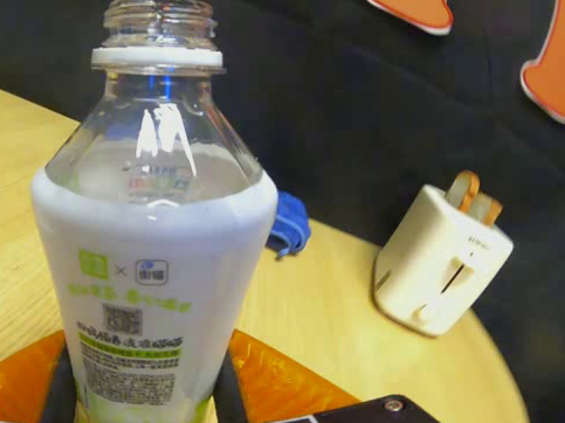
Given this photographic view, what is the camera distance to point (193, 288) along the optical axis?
0.078m

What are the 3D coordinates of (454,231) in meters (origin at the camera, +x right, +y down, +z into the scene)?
(0.217, 0.034, 0.428)

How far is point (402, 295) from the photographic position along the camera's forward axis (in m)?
0.469

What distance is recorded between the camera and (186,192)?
0.235 ft

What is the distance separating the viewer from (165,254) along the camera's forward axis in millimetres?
69

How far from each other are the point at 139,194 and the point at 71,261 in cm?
2.3

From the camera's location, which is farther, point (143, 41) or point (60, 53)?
point (60, 53)

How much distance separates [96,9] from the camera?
43.7 centimetres

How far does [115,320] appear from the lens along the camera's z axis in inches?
2.99

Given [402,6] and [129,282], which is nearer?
[129,282]

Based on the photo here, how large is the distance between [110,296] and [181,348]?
0.027m

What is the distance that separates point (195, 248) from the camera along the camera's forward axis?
0.235ft

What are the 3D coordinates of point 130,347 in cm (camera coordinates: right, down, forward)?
(-3.4, 3.9, 8.1)

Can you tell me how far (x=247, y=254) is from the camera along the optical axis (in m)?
0.084

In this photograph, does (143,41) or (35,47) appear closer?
(143,41)

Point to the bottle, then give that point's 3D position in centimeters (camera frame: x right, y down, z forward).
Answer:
[154,251], at (-2.4, 0.9, 6.8)

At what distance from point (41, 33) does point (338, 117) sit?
496 millimetres

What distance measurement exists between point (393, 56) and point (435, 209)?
9.18 inches
